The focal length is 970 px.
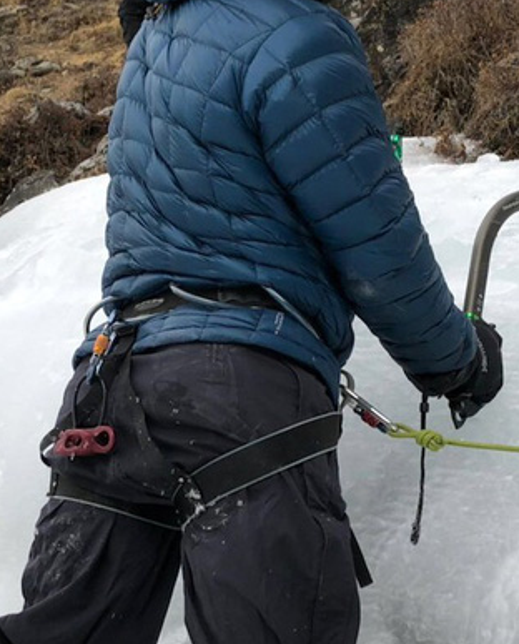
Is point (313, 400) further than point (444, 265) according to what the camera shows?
No

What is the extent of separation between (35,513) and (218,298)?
1100 millimetres

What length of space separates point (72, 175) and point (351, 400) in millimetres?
5819

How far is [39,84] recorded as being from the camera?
13.8 meters

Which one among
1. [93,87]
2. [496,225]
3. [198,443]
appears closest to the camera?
[198,443]

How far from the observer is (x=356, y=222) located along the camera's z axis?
1.73 m

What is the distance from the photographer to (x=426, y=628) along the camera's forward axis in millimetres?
2068

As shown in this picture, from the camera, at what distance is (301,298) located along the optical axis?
179 cm

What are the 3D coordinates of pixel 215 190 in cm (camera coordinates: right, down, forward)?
(-8, -24, 174)

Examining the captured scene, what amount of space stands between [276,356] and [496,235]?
988 millimetres

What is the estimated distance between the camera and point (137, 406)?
1.72m

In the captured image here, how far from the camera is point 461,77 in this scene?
15.9ft

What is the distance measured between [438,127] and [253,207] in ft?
10.4

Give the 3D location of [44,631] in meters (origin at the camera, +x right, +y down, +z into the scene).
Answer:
(-0.38, 0.54, 1.71)

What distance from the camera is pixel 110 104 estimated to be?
10.1 m

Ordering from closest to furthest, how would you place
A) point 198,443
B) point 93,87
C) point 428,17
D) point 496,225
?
1. point 198,443
2. point 496,225
3. point 428,17
4. point 93,87

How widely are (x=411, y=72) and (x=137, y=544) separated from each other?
12.9 ft

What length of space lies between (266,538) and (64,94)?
11303mm

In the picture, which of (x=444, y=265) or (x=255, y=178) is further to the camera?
(x=444, y=265)

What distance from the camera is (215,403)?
1667mm

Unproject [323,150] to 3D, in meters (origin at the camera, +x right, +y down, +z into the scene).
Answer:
(0.11, -0.30, 1.69)

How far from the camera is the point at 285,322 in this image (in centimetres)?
177

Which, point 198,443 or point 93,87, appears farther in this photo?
point 93,87
